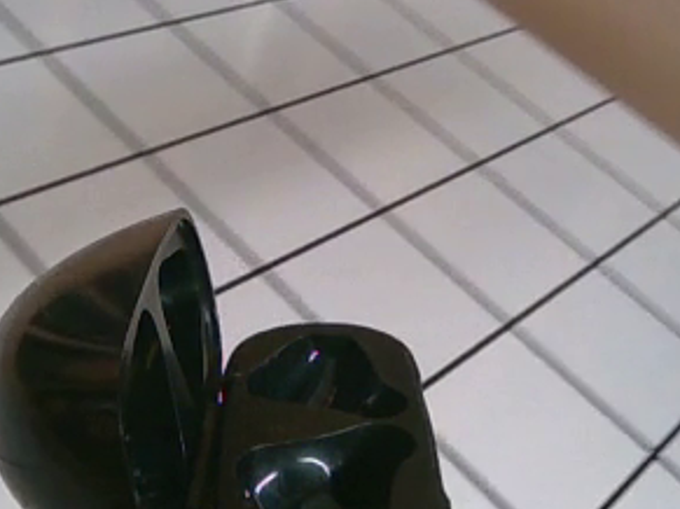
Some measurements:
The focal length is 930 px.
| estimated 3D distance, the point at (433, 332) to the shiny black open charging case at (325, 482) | 16 in. |
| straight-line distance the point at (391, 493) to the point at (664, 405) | 18 in. |
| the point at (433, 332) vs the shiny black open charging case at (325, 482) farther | The point at (433, 332). |
